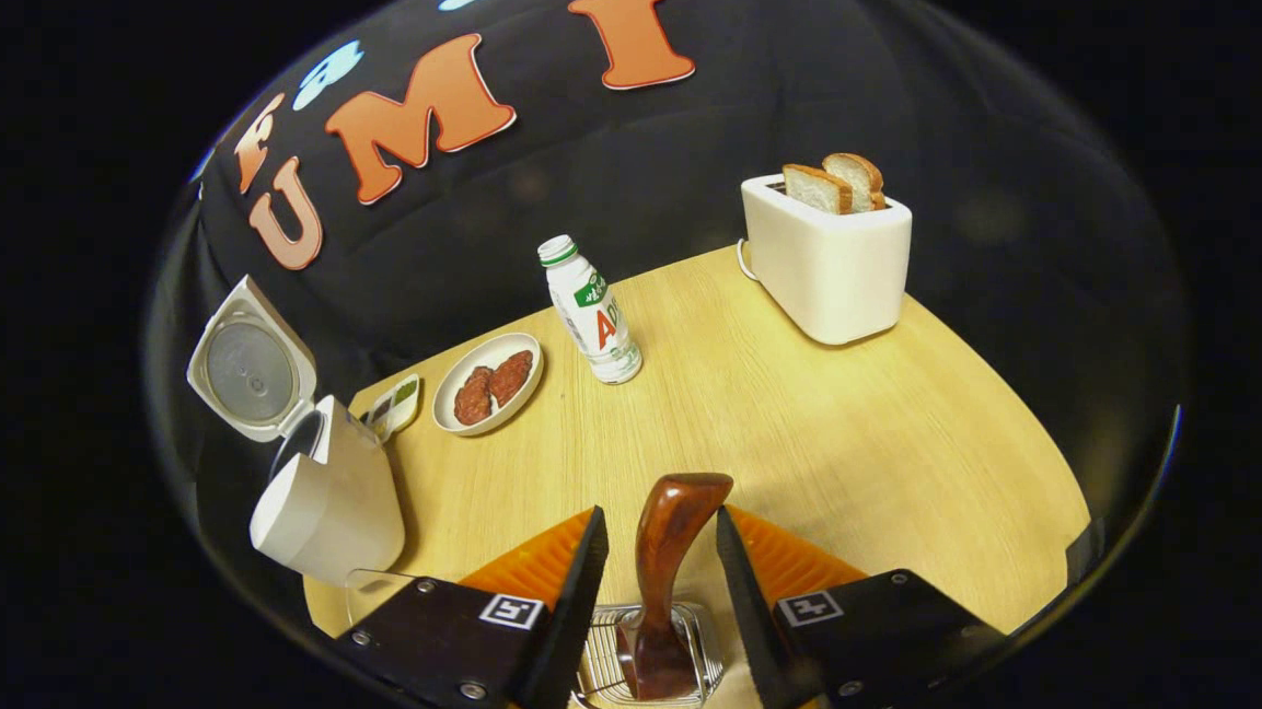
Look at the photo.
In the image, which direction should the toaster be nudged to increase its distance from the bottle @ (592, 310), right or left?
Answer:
right
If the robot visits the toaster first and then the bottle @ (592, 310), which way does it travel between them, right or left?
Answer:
left
